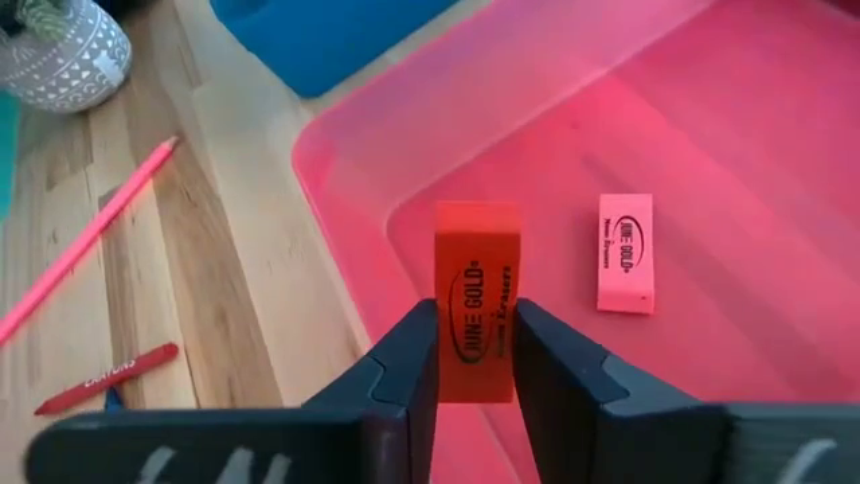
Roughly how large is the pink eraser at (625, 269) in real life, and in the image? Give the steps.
Physical size ≈ 5.0 cm
Opposite edges: (625, 194), (625, 311)
Apparent size = 311 − 194 = 117 px
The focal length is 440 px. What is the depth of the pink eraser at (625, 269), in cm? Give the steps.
Depth = focal length × physical size / apparent size = 440 × 5.0 / 117 = 18.8 cm
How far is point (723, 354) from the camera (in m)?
0.159
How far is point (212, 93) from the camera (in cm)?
31.6
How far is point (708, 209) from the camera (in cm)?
18.2
